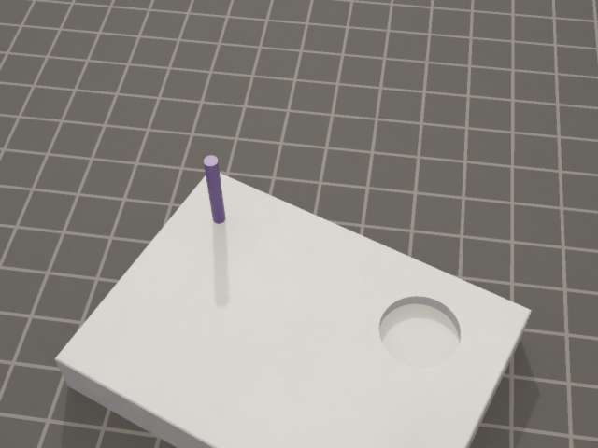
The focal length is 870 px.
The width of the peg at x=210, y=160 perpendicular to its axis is 0.005 meters.
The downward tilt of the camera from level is 53°.
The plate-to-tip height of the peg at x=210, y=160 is 0.031 meters.
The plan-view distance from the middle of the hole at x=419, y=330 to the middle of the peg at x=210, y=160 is 0.082 meters.
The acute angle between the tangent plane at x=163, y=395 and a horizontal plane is 0°.
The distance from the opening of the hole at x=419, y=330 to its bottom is 0.005 meters.
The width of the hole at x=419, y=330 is 0.026 meters.
